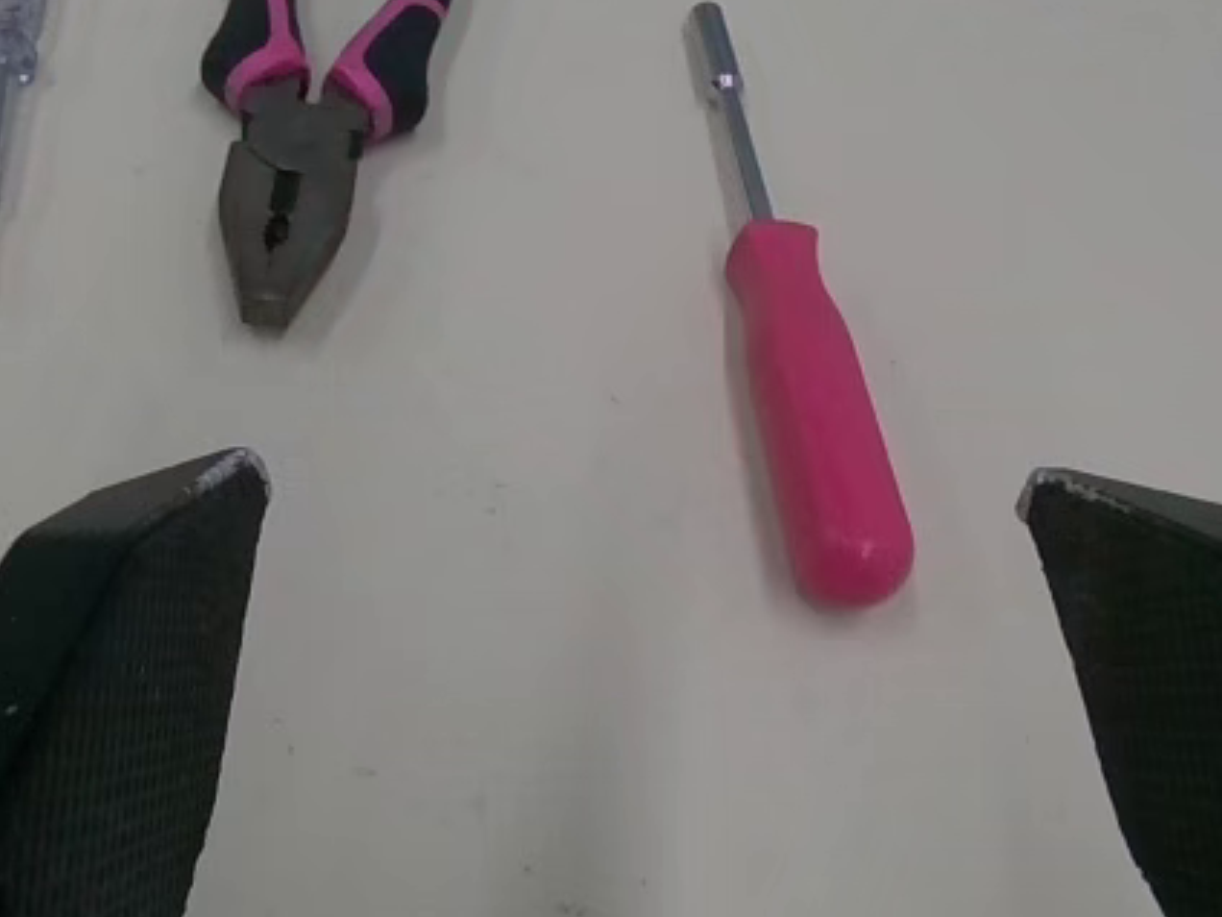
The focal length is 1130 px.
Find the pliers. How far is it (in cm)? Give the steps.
Pixel: (286, 191)
Endpoints: (204, 65), (423, 114)
Size in pixels = √((423 − 204)² + (114 − 65)²) = 224 px
Physical size ≈ 4.8 cm
Distance from the camera = focal length × physical size ÷ size in pixels = 1130 × 4.8 ÷ 224 = 24.2 cm
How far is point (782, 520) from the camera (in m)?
0.212
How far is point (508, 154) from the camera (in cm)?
26.2
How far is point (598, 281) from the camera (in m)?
0.247
